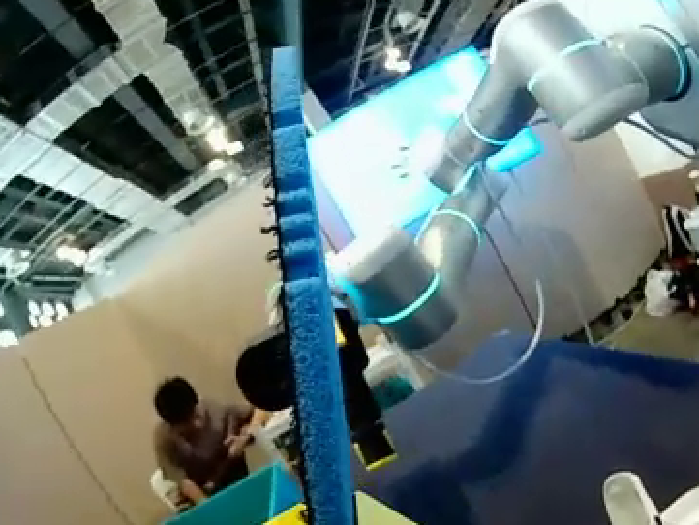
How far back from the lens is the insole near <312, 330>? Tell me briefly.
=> Depth: 0.07 metres.
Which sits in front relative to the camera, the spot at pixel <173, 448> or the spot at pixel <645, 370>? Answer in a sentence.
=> The spot at pixel <645, 370> is the nearer one.
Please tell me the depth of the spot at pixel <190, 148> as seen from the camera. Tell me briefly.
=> Estimated at 6.57 metres.
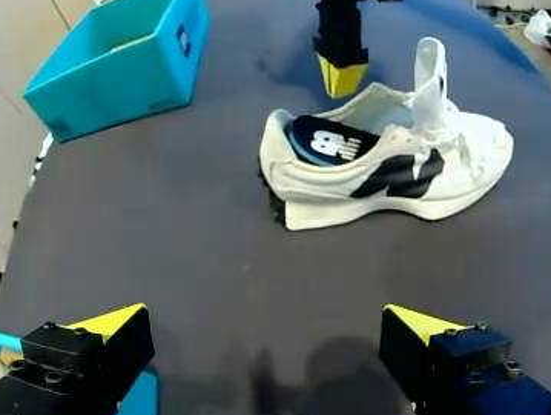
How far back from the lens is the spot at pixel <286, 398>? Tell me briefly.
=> Depth: 0.26 metres.
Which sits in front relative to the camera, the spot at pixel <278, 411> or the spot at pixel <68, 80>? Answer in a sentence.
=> The spot at pixel <278, 411> is the nearer one.
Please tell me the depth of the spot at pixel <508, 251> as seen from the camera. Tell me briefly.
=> Estimated at 0.28 metres.
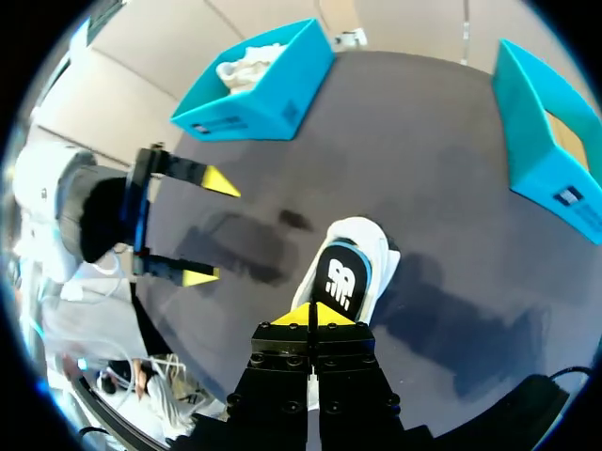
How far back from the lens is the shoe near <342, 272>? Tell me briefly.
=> Depth: 0.19 metres.
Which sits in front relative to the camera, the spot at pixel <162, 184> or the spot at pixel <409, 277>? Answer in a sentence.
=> The spot at pixel <409, 277> is the nearer one.
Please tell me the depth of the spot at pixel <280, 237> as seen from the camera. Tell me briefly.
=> Estimated at 0.33 metres.
